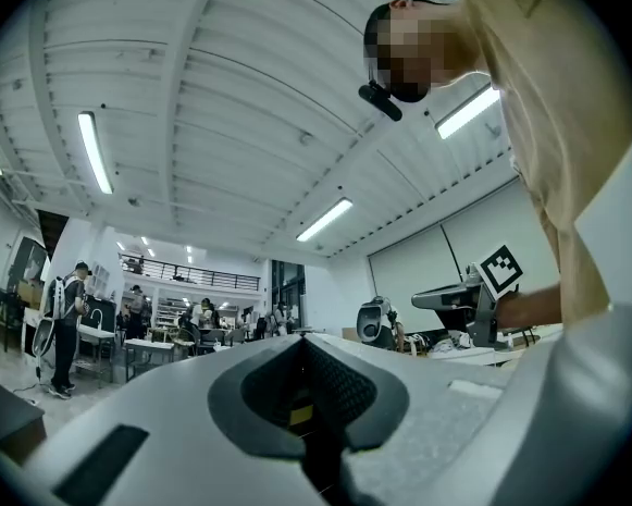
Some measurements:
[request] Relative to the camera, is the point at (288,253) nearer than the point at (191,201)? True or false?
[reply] False
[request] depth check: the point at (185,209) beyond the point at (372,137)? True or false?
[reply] True
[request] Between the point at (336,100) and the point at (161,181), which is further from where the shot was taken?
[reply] The point at (161,181)
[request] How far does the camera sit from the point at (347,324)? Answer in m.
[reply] 3.95 m
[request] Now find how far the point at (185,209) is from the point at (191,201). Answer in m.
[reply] 0.26 m
